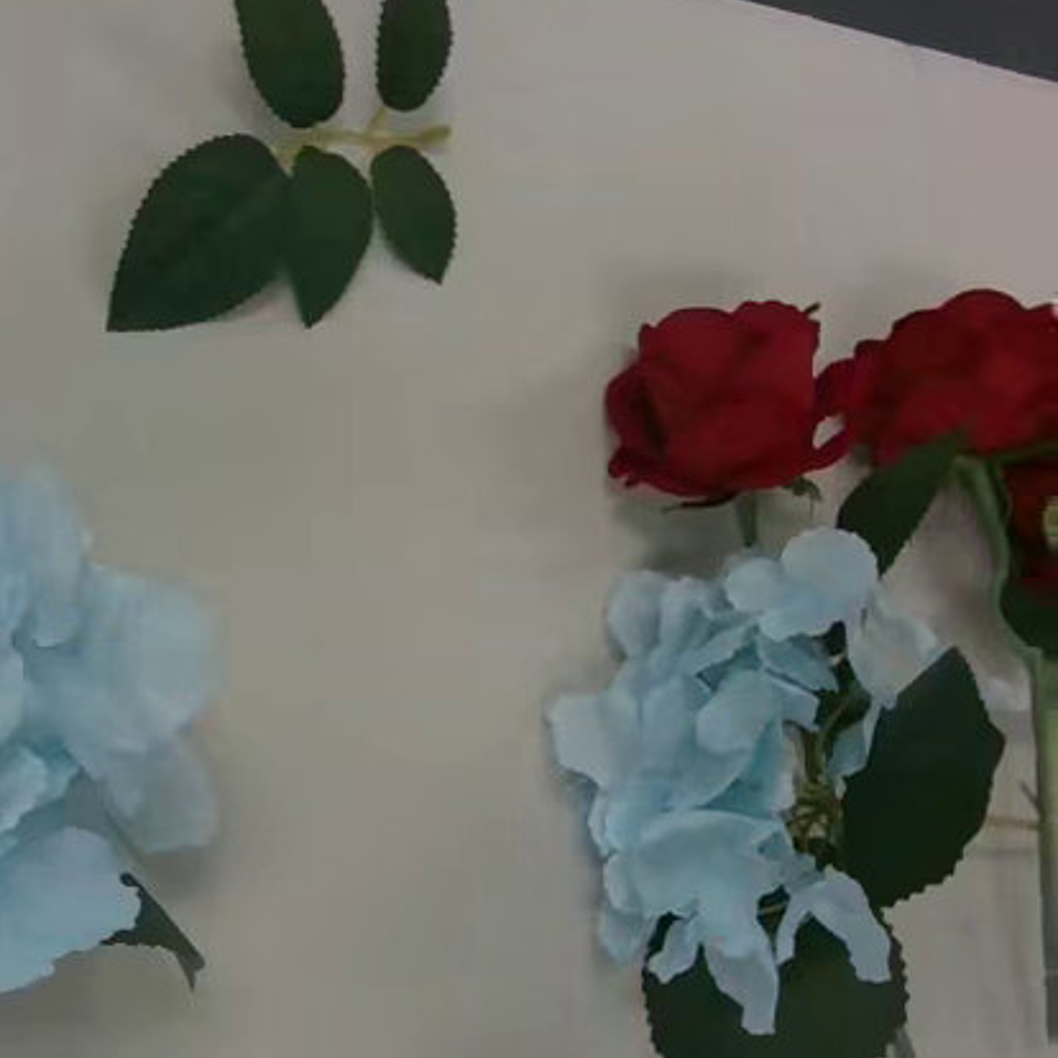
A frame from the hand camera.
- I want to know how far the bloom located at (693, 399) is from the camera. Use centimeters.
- 33.2 cm
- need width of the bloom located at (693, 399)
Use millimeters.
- 78 mm
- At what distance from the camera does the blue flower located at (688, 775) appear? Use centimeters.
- 32.1 cm
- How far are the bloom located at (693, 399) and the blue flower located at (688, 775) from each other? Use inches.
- 4.9 in
